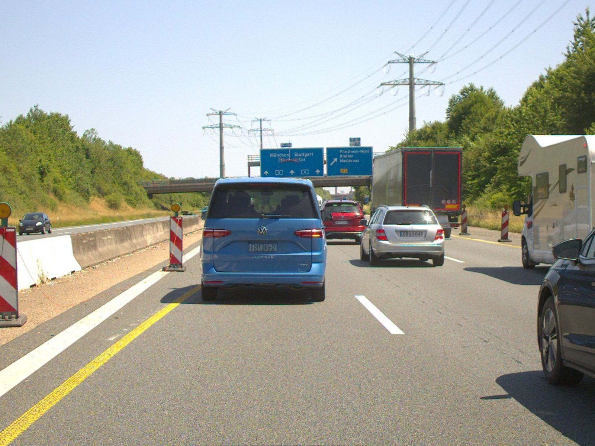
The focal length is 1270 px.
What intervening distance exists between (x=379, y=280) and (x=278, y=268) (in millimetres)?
6432

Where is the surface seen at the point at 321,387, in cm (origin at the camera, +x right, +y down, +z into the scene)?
(19, 135, 1051)

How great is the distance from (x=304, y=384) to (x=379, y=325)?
5.11 meters

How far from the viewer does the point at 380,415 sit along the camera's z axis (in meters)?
9.02

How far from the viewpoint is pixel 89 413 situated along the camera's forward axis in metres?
9.05

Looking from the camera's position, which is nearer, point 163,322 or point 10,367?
point 10,367

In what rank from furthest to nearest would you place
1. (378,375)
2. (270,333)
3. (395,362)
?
(270,333)
(395,362)
(378,375)

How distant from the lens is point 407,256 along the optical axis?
98.6 feet

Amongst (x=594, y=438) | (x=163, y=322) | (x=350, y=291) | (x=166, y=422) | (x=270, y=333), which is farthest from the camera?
(x=350, y=291)

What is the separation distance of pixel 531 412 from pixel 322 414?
1510mm

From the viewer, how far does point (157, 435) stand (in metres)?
8.32

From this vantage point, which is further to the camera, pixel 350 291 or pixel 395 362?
pixel 350 291

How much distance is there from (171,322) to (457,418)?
743cm

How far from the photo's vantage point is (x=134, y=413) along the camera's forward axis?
29.7 ft

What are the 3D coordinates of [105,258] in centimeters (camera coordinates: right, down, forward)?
(-465, 85, 3086)

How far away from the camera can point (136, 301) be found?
62.0 feet

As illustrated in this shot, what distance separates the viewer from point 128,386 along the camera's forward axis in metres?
10.4

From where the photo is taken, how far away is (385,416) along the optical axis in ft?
29.7

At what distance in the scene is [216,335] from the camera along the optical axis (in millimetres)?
14390

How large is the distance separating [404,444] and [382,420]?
887 mm

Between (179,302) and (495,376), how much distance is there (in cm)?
866

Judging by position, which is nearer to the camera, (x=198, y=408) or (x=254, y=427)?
(x=254, y=427)

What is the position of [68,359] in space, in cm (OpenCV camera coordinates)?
(-215, 128, 1194)
